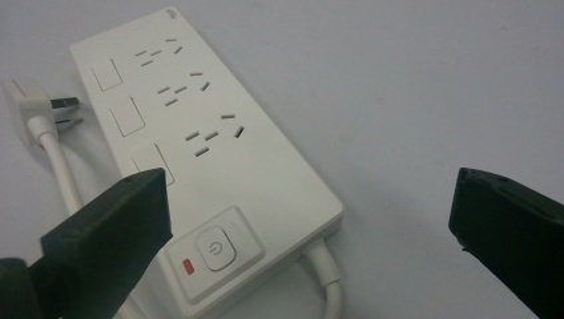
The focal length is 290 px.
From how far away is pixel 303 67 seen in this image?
0.742 feet

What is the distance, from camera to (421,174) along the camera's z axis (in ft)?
0.571

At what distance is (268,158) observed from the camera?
0.154 metres

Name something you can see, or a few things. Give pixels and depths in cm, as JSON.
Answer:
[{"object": "strip", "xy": [200, 145], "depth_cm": 16.0}]

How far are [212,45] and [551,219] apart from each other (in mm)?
241

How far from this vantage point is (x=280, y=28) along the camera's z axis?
252 mm

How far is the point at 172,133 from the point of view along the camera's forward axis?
6.48 inches

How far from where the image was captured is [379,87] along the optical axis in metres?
0.212

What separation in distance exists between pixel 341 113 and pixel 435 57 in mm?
98

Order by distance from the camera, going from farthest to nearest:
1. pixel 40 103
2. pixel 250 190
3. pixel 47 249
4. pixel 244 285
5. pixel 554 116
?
pixel 554 116, pixel 40 103, pixel 250 190, pixel 244 285, pixel 47 249

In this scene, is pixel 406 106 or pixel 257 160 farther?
pixel 406 106

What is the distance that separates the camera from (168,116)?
0.171 metres

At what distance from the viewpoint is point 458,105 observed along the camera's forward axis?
0.201 metres

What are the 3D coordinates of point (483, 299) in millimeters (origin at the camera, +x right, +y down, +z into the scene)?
(97, 68, 138)

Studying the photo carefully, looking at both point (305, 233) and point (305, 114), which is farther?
point (305, 114)

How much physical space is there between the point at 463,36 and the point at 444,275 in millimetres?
200

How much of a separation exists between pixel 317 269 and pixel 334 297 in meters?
0.014

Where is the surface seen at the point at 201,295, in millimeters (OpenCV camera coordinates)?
(-33, 57, 120)
